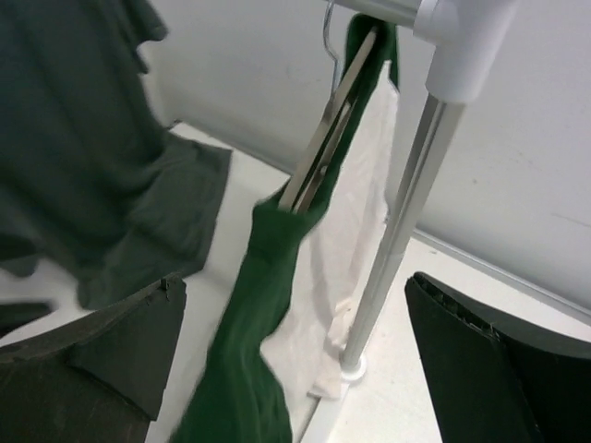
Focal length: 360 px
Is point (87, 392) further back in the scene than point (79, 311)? Nope
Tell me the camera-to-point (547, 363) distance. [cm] Roughly 6.5 cm
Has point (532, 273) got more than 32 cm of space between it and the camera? Yep
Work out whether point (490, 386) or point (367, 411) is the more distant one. Point (367, 411)
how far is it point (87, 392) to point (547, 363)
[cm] Roughly 9.4 cm
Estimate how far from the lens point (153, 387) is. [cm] Roughly 11.4 cm
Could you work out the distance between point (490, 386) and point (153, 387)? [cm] Roughly 9.7 cm
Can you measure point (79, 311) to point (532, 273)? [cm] Roughly 81.6 cm
